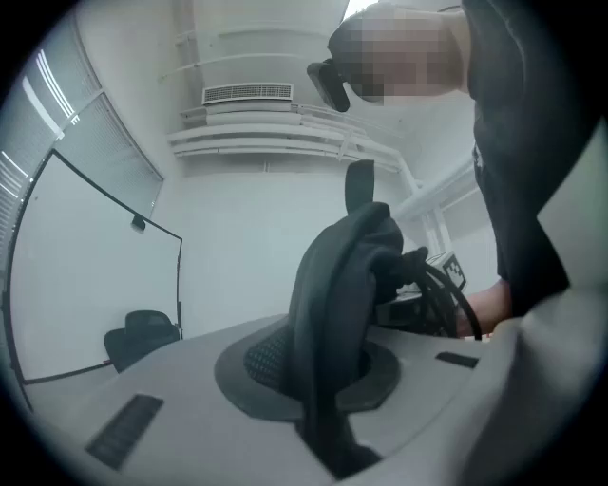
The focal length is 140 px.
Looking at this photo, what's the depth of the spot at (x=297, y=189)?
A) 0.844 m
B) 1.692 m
B) 1.692 m
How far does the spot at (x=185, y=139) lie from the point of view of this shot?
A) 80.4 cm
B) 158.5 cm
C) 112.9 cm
C) 112.9 cm
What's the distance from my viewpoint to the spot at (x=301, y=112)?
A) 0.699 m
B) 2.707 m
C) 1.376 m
C) 1.376 m
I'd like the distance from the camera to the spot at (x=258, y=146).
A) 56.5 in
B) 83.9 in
A) 56.5 in
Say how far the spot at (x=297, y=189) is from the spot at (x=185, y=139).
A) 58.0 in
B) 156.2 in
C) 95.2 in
A) 58.0 in
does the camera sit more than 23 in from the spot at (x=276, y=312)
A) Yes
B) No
A) Yes
